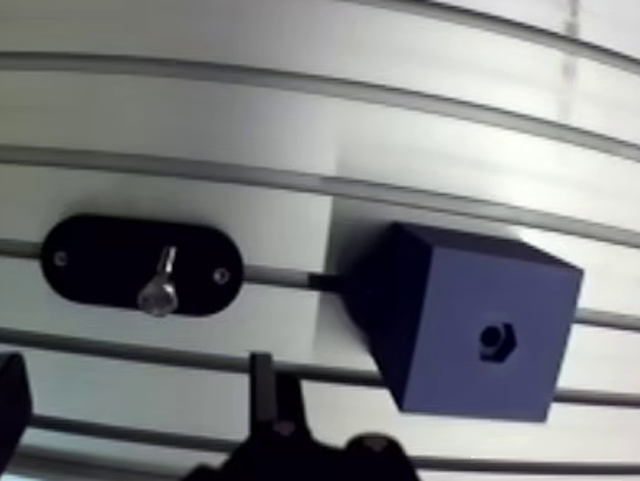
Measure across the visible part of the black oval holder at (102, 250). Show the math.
Actual size ≈ 10.4 cm
Opposite edges: (42, 253), (244, 276)
Size in pixels = √((244 − 42)² + (276 − 253)²) = 203 px
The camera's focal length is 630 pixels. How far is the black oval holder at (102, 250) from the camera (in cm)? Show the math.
Depth = focal length × actual size ÷ size in pixels = 630 × 10.4 ÷ 203 = 32.3 cm
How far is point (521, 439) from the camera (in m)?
0.350
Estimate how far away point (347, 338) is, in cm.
33.2
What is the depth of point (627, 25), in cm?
28.1
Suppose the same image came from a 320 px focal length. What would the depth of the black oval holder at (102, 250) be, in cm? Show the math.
Depth = focal length × actual size ÷ size in pixels = 320 × 10.4 ÷ 203 = 16.4 cm
